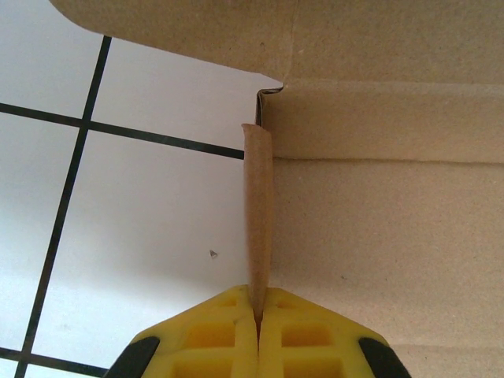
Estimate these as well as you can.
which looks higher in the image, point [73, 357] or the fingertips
the fingertips
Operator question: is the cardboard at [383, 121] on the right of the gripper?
yes
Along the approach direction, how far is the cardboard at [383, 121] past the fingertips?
5.6 cm
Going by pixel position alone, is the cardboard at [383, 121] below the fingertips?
no
